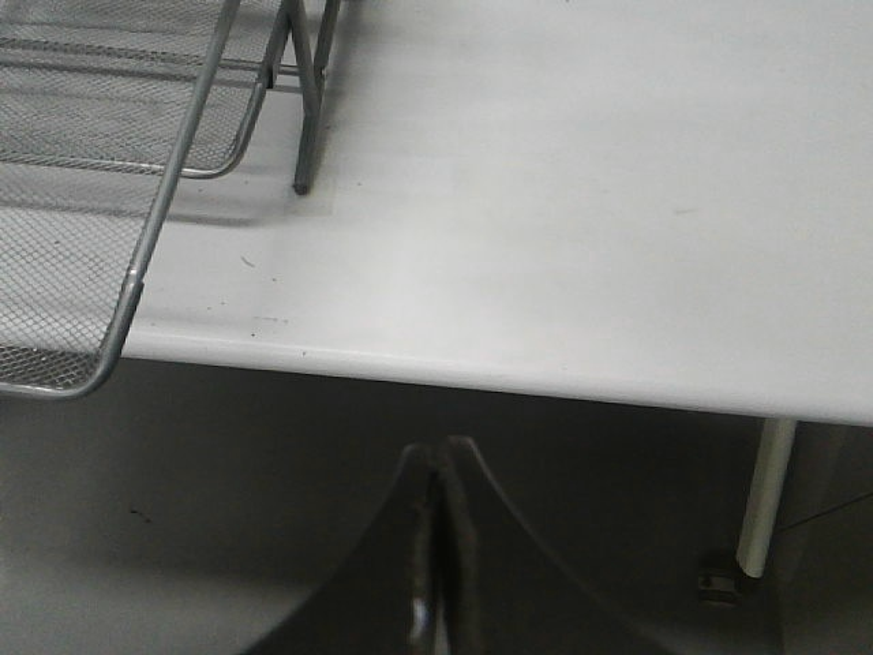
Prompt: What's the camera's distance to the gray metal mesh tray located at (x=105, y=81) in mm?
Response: approx. 458 millimeters

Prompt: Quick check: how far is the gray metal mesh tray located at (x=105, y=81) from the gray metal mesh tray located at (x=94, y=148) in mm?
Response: approx. 58 millimeters

